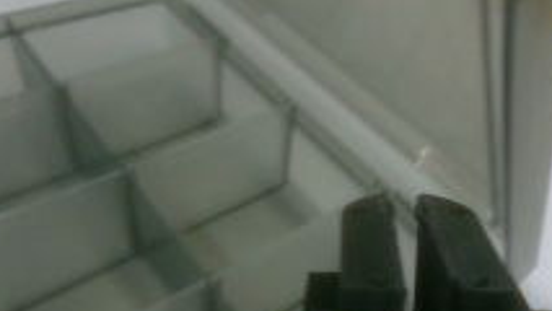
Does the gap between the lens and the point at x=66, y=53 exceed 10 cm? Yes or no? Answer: Yes.
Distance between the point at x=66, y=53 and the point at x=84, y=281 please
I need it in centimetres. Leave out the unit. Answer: 10.3
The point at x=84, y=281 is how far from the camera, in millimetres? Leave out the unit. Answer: 192
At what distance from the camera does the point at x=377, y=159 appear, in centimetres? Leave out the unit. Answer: 18.6
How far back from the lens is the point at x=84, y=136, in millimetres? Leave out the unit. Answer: 202
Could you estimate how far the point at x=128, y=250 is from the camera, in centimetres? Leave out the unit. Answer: 19.5
